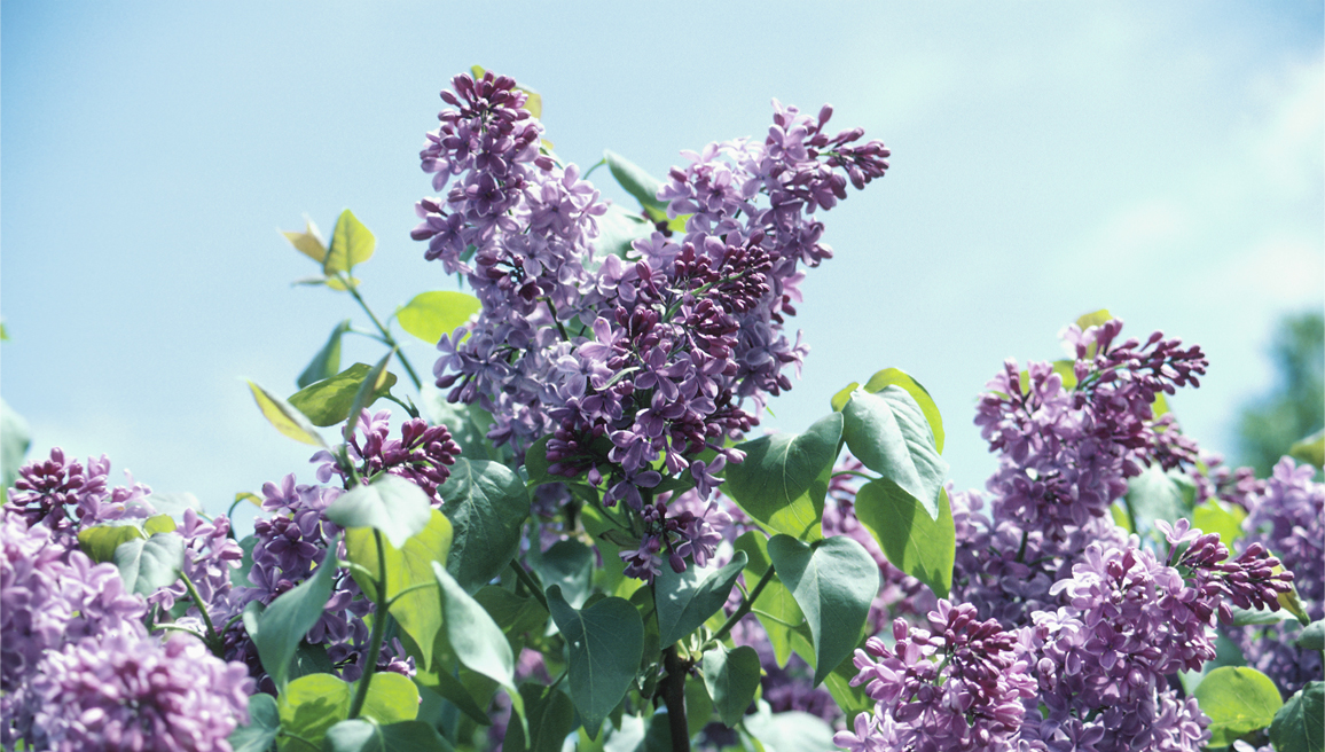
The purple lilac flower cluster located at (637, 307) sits 48.9 cm from the camera.
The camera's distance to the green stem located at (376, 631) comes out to 41.6 cm.
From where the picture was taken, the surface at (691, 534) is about 51.2 cm away.
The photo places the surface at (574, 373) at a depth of 49.8 cm.
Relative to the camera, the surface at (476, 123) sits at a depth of 51.6 cm.
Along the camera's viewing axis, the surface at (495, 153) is 51.6 cm out.
